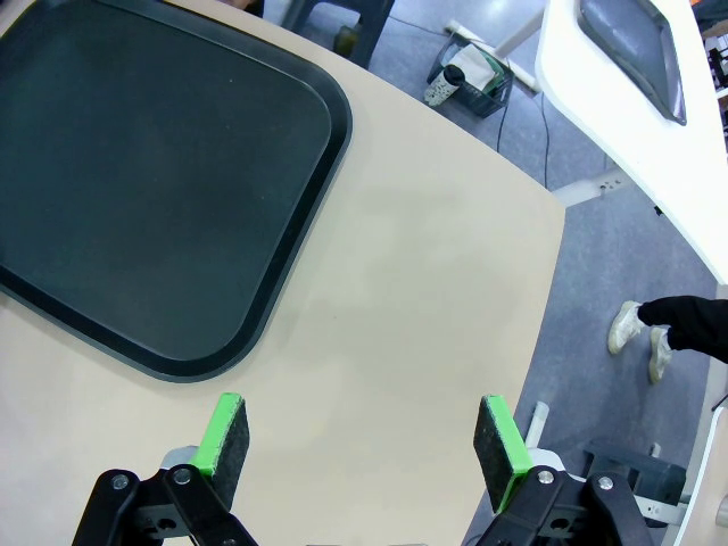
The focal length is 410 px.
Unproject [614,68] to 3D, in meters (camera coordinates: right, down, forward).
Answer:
(0.391, -0.335, 0.496)

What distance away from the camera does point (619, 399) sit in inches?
62.03

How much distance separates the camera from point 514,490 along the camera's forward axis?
93mm

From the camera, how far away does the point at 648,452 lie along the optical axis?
5.385 ft

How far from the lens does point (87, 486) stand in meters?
0.223

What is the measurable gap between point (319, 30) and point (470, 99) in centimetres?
60.9

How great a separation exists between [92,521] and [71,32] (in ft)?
1.244

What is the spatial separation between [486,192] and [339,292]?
0.559 ft

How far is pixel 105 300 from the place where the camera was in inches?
9.59

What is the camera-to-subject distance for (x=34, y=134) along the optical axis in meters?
0.230

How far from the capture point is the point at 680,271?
1890 millimetres

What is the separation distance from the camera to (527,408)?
1392 mm

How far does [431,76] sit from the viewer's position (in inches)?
54.46

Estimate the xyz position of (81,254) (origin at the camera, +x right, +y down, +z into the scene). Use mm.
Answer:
(-200, -20, 240)

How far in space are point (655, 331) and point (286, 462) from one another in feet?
6.814

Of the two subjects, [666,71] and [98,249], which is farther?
[666,71]

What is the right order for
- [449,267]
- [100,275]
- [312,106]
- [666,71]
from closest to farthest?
[100,275], [312,106], [449,267], [666,71]

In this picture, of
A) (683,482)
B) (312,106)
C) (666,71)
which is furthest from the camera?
(683,482)

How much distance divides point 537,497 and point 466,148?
338 millimetres

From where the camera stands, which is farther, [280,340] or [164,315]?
[280,340]

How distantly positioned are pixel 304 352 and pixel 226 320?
2.39 inches

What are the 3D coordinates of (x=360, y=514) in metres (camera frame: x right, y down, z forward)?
(-0.004, 0.185, 0.292)

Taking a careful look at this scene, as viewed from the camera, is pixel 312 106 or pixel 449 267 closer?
pixel 312 106
